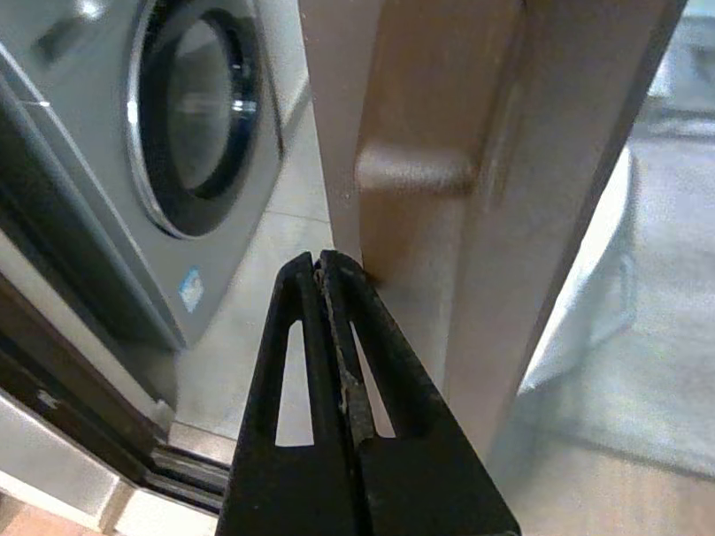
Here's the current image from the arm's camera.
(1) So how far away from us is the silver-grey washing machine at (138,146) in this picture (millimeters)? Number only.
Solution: 848
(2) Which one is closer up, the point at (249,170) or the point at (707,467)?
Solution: point at (707,467)
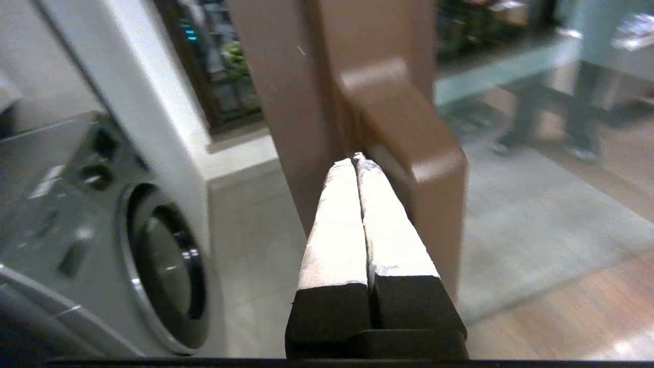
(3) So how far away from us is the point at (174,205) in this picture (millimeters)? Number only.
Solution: 1347
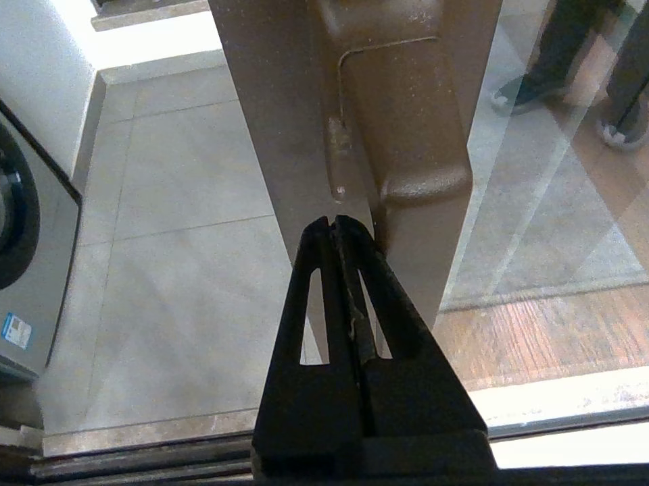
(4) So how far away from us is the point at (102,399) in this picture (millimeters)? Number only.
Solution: 1130
